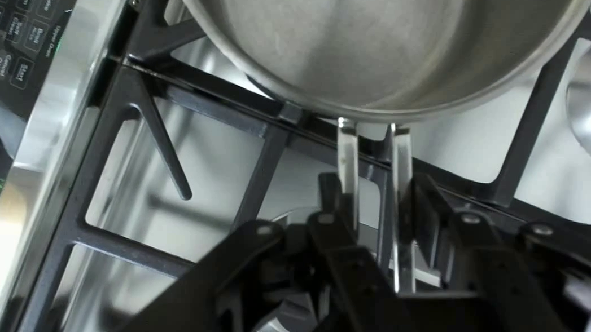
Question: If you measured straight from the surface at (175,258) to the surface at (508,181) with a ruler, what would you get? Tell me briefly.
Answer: approx 22.0 centimeters

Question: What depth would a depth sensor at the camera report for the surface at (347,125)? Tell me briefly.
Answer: Estimated at 15.9 centimeters.

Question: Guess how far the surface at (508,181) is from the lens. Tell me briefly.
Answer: About 27.2 centimeters.

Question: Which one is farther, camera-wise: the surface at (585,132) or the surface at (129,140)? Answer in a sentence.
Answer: It's the surface at (585,132).

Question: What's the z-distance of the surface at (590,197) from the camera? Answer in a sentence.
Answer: The depth is 35.4 centimeters.

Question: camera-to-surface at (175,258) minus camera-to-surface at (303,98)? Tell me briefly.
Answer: Around 10.6 centimeters deeper.

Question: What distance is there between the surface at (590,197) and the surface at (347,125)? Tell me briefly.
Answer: Around 30.5 centimeters, point to point.

